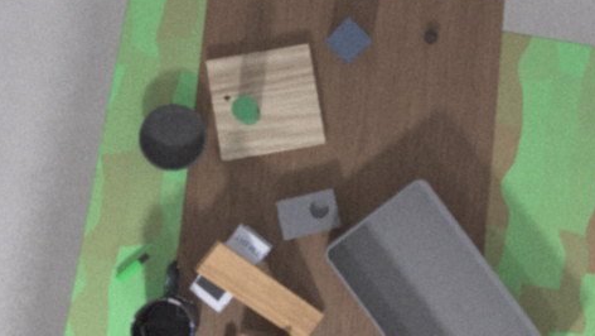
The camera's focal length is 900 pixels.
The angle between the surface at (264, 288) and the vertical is 58°.
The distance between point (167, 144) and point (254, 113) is 135 millimetres.
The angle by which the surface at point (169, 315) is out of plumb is 90°.
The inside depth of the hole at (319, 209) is 10 millimetres.
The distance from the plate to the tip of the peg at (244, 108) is 63 millimetres.
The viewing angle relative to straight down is 2°.
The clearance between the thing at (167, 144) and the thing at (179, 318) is 105 millimetres.
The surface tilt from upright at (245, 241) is 89°.
